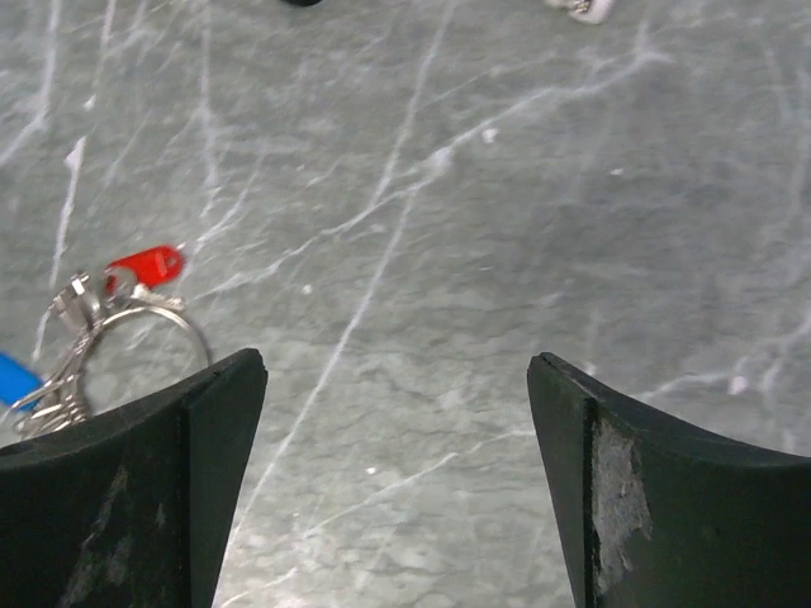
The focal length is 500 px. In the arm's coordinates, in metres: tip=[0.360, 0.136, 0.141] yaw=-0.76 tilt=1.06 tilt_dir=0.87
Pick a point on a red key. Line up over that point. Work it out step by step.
Red key: at (159, 265)
Where the gripper would land: (433, 370)
Gap right in the image ≈ -0.165 m
Gap up in the image ≈ 0.061 m
Image right, in the arm's axes = (cos(yaw), sin(yaw)) = (cos(-0.76), sin(-0.76)) = (0.725, -0.689)
Image up, in the arm's axes = (-sin(yaw), cos(yaw)) = (0.689, 0.725)
Move = gap right × image right + gap up × image up = -0.165 × (0.725, -0.689) + 0.061 × (0.689, 0.725) = (-0.078, 0.158) m
Goal = tip + move = (0.360, 0.136) + (-0.078, 0.158) = (0.282, 0.294) m
Length of the move = √((-0.078)² + 0.158²) = 0.176 m
Lined up already (within 0.02 m)? 0.176 ≥ 0.02, so no
